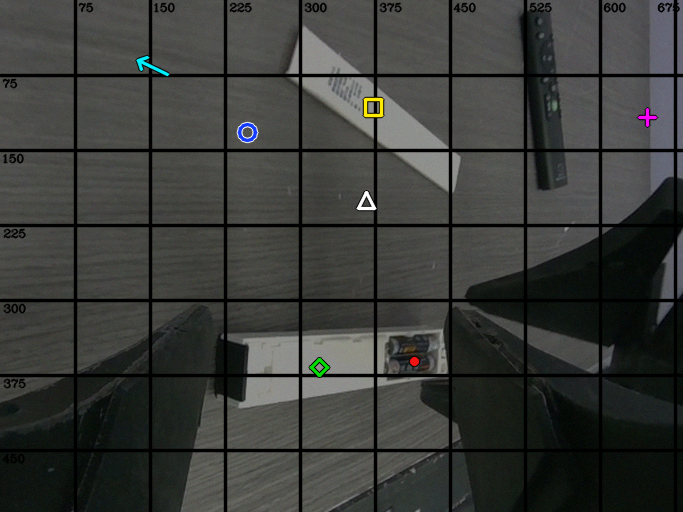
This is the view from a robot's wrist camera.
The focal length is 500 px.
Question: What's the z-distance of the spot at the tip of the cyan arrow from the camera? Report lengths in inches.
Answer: 7.8 inches.

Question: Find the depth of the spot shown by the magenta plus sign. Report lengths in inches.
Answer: 26.3 inches.

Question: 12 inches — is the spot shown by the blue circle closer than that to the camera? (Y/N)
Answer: Y.

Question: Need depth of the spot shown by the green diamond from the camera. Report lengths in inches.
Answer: 9.2 inches.

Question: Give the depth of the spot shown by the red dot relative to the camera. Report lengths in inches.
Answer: 11.2 inches.

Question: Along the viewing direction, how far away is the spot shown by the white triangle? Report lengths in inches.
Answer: 11.4 inches.

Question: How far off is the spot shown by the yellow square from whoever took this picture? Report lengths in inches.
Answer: 11.3 inches.

